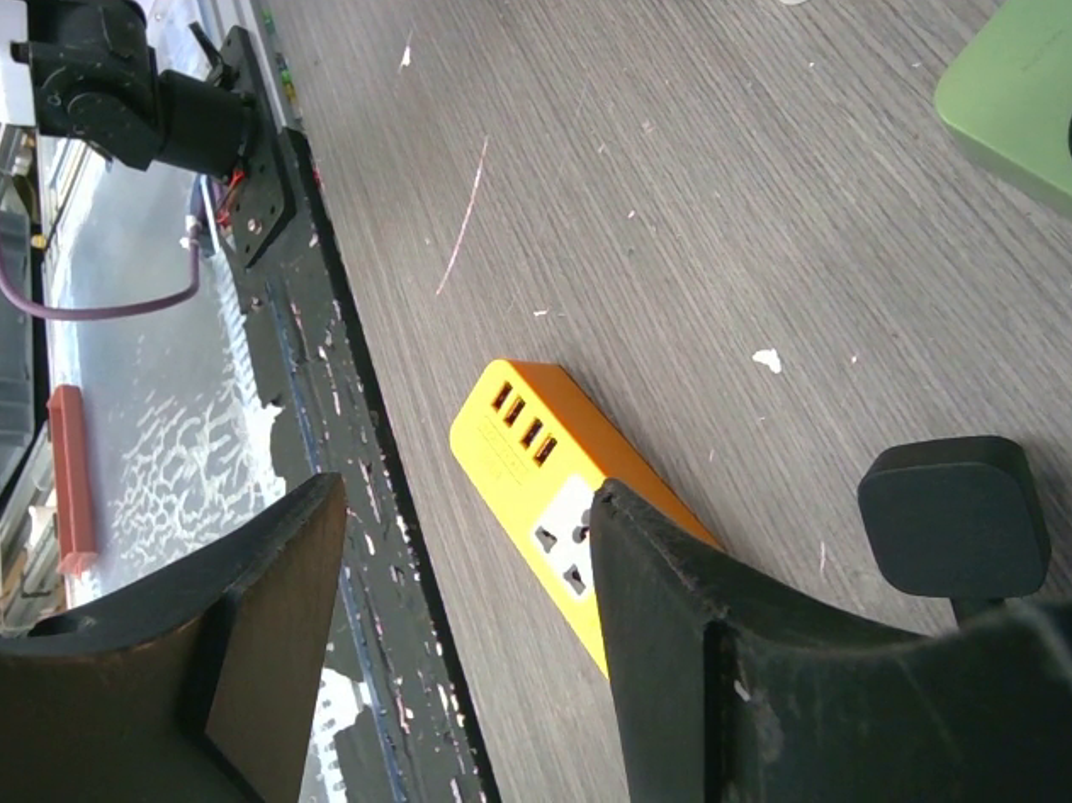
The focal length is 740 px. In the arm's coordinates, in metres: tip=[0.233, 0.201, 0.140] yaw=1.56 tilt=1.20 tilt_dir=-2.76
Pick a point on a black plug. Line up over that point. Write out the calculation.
Black plug: pixel (955, 513)
Where the gripper would land: (750, 505)
Gap right in the image ≈ 0.067 m
Gap up in the image ≈ -0.004 m
Image right, in the arm's axes = (cos(yaw), sin(yaw)) = (cos(1.56), sin(1.56)) = (0.011, 1.000)
Image up, in the arm's axes = (-sin(yaw), cos(yaw)) = (-1.000, 0.011)
Move = gap right × image right + gap up × image up = 0.067 × (0.011, 1.000) + (-0.004) × (-1.000, 0.011) = (0.005, 0.067) m
New position = tip + move = (0.233, 0.201) + (0.005, 0.067) = (0.238, 0.268) m
Length of the move = √(0.005² + 0.067²) = 0.067 m
Lined up to begin with (within 0.02 m)? 0.067 ≥ 0.02, so no
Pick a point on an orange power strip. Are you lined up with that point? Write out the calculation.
Orange power strip: pixel (522, 447)
Where the gripper would land: (750, 505)
Gap right in the image ≈ -0.074 m
Gap up in the image ≈ 0.023 m
Image right, in the arm's axes = (cos(yaw), sin(yaw)) = (cos(1.56), sin(1.56)) = (0.011, 1.000)
Image up, in the arm's axes = (-sin(yaw), cos(yaw)) = (-1.000, 0.011)
Move = gap right × image right + gap up × image up = -0.074 × (0.011, 1.000) + 0.023 × (-1.000, 0.011) = (-0.024, -0.074) m
New position = tip + move = (0.233, 0.201) + (-0.024, -0.074) = (0.209, 0.127) m
Length of the move = √((-0.024)² + (-0.074)²) = 0.078 m
Lined up (within 0.02 m)? 0.078 ≥ 0.02, so no
